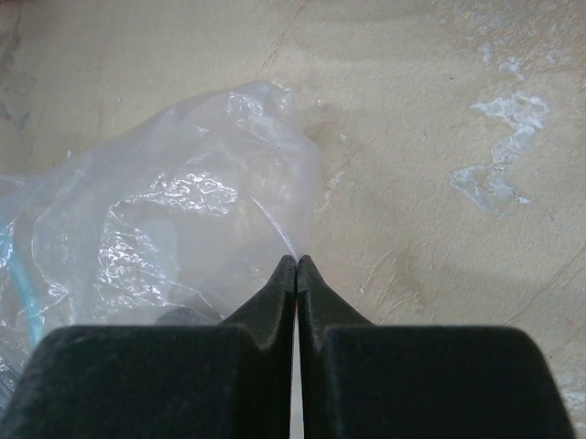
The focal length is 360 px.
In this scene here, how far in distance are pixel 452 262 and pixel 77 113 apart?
1.090ft

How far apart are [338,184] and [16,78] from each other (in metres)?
0.367

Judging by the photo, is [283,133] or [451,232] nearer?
[451,232]

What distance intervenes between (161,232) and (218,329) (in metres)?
0.229

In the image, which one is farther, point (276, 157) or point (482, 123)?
point (276, 157)

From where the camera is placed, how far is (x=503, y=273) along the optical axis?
17.6 cm

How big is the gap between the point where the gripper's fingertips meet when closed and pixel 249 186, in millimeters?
84

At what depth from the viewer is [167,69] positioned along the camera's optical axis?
0.273 meters

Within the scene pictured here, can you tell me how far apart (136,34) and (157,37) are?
24mm

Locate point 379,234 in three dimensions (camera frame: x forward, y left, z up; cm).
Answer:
(20.3, -4.5, -0.6)

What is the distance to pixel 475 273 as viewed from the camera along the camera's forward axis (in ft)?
0.596

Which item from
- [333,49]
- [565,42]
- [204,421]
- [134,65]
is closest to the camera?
[204,421]

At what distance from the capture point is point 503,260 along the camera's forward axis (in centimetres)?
17.6

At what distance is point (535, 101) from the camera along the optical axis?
170 millimetres

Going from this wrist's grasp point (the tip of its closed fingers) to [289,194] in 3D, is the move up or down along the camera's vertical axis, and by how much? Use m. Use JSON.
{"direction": "up", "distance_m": 0.034}

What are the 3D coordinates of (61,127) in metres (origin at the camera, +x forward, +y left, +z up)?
(0.331, 0.221, 0.090)

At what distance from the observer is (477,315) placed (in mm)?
181

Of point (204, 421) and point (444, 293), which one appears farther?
point (444, 293)

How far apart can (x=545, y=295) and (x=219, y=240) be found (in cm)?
17.9

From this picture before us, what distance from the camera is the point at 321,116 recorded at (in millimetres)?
218

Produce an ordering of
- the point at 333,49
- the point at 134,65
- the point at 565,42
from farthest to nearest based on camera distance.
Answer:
the point at 134,65, the point at 333,49, the point at 565,42

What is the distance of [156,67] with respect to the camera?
27.8 centimetres

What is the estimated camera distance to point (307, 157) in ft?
0.711

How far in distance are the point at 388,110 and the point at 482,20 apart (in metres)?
0.062

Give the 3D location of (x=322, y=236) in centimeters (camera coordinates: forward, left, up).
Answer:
(21.8, -1.4, -0.7)

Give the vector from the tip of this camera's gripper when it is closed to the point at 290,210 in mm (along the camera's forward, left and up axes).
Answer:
(63, 4, 24)

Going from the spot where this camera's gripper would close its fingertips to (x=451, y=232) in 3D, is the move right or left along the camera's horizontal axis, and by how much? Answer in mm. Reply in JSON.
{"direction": "right", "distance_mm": 81}
